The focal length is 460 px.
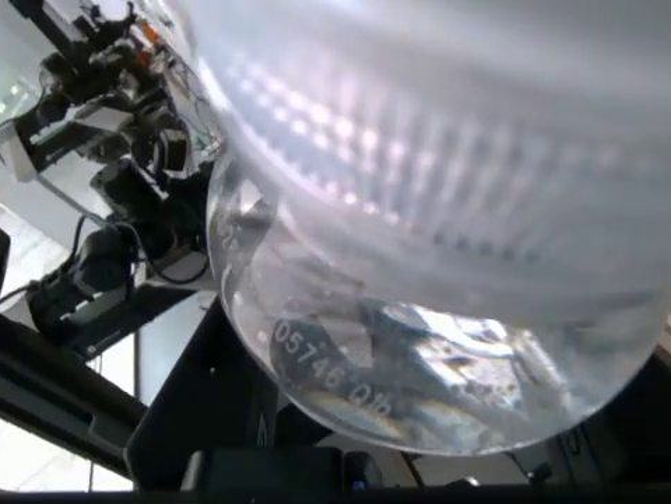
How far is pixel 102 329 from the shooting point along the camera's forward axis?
0.639 metres

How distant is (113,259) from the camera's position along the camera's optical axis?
0.610 m

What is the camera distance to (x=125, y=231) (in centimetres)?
60.8

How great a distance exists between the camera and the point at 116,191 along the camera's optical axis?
57.8 cm

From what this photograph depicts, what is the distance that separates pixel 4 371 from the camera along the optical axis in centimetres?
26.7

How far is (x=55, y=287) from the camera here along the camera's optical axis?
0.603 m

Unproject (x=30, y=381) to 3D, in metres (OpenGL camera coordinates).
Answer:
(-0.181, -0.077, -0.278)

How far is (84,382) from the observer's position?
1.017 feet

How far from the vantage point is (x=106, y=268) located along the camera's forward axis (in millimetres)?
611

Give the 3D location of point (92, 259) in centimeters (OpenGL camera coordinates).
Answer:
(-31.2, -1.0, -60.4)

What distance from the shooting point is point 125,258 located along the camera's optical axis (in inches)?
24.25
